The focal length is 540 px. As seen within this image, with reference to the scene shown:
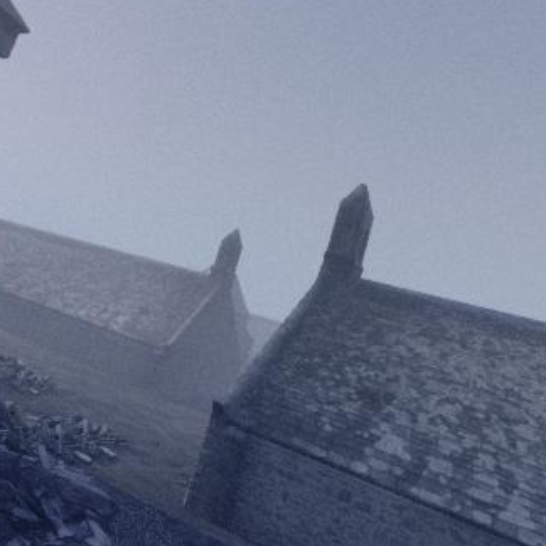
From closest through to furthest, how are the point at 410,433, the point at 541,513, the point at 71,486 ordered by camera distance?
the point at 71,486
the point at 541,513
the point at 410,433

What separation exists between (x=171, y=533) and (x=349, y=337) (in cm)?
911

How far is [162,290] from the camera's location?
137ft

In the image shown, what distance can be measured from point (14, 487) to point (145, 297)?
2907 centimetres

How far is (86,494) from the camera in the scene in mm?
14056

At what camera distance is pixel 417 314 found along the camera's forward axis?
21.6 metres

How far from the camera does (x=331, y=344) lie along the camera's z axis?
65.8 feet

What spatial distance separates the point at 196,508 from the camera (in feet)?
54.8

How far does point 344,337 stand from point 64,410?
12.5m

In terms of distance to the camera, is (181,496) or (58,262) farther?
(58,262)

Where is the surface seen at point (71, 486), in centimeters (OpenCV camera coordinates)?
(-535, 556, 1408)

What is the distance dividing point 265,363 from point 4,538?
1009 centimetres

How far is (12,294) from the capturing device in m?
41.1

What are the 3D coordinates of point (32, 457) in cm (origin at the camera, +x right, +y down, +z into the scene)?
(-664, 504, 1452)

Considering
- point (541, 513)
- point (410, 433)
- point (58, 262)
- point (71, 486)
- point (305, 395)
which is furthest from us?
point (58, 262)

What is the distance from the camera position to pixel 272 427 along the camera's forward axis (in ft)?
55.6

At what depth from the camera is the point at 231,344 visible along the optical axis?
4593cm

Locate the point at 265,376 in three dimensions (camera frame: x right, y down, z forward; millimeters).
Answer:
(-387, 3422, 18677)

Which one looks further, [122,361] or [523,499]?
[122,361]

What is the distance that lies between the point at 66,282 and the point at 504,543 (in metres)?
36.3

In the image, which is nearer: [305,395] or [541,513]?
[541,513]

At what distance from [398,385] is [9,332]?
33213mm

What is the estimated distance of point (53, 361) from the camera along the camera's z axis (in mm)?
34526
